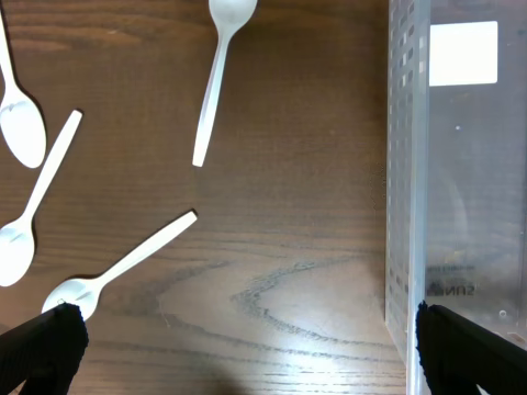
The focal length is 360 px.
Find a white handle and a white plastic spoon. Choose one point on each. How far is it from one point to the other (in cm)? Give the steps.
White handle: pixel (54, 158), depth: about 29.8 cm
White plastic spoon: pixel (13, 245), depth: about 30.5 cm
Difference across the image: about 8.4 cm
Depth difference = 30.5 - 29.8 = 0.7 cm
Distance = sqrt(difference across the image^2 + depth difference^2) = sqrt(8.4^2 + 0.7^2) = 8.4 cm
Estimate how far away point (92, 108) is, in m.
0.29
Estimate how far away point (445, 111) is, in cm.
27.0
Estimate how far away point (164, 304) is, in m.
0.30
